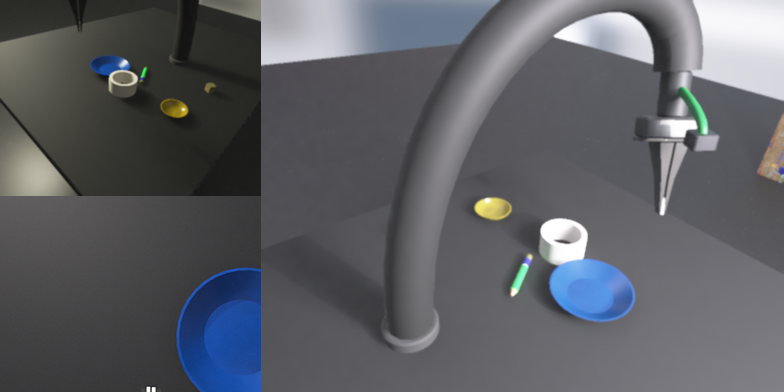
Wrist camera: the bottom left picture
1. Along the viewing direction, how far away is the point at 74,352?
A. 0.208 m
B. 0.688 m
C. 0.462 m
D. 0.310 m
D.
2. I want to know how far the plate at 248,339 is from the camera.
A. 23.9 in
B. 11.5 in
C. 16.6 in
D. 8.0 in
B.
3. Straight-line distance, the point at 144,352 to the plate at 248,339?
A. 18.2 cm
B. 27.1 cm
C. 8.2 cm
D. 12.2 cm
D.
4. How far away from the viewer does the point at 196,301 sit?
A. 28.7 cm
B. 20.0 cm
A.
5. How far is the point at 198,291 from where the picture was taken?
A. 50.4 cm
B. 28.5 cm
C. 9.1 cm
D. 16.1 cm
B.
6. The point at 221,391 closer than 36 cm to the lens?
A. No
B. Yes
B.
